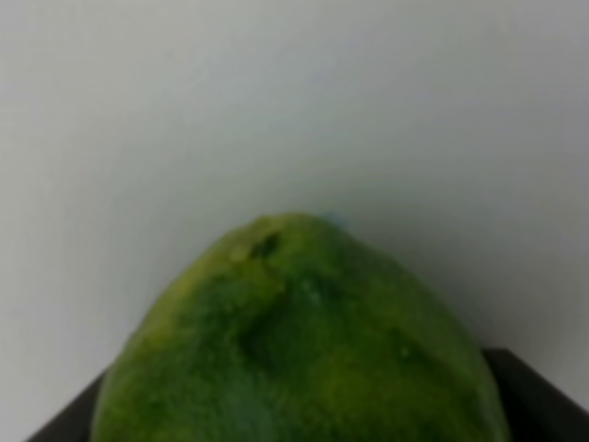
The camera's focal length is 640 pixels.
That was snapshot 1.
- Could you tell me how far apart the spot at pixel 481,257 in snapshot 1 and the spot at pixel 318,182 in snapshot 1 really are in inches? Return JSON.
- {"answer_in": 1.3}
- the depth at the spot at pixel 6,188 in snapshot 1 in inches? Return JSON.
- {"answer_in": 4.4}
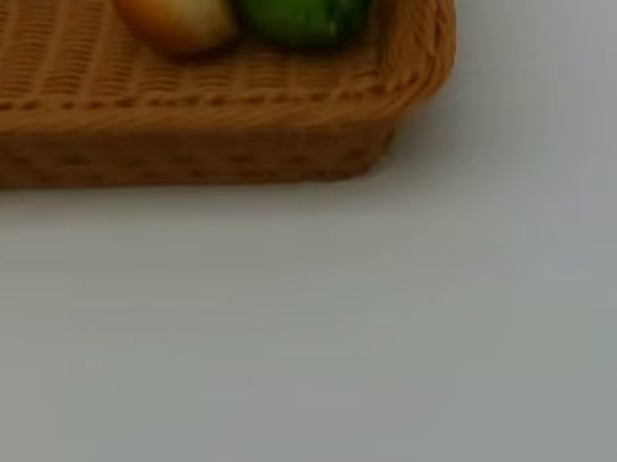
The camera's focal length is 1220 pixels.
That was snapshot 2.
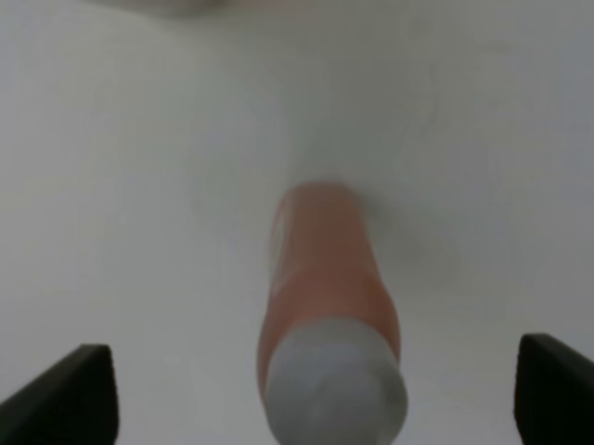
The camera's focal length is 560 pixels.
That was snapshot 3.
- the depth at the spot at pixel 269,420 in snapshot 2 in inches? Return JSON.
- {"answer_in": 17.9}
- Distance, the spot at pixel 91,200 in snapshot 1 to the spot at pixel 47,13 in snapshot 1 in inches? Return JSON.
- {"answer_in": 1.2}
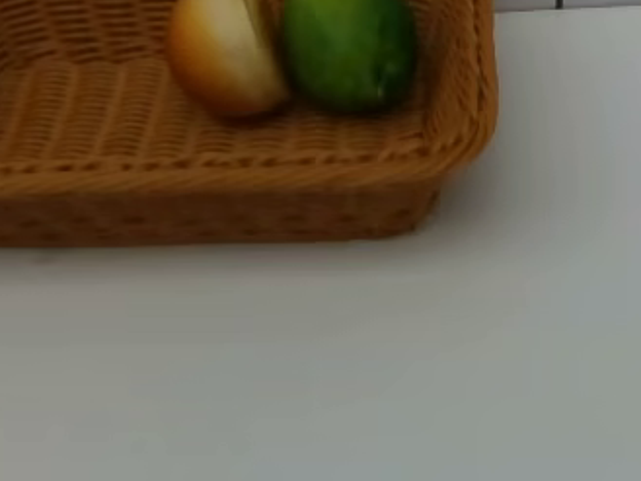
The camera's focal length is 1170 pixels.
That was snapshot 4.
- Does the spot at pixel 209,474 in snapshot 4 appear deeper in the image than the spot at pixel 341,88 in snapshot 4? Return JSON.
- {"answer": false}
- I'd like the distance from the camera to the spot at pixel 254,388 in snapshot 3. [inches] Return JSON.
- {"answer_in": 8.8}
